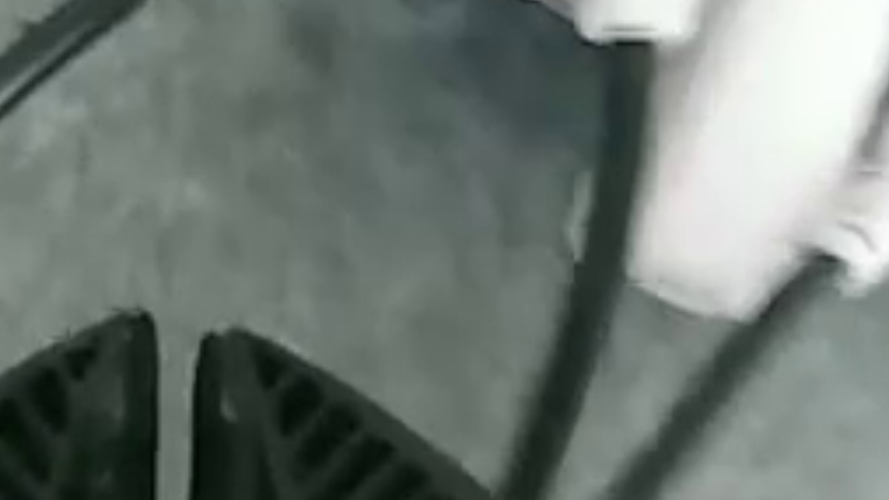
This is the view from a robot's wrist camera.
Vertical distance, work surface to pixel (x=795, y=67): 4 cm.
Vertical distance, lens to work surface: 19 cm.
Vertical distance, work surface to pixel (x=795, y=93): 4 cm.
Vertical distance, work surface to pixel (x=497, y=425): 0 cm.
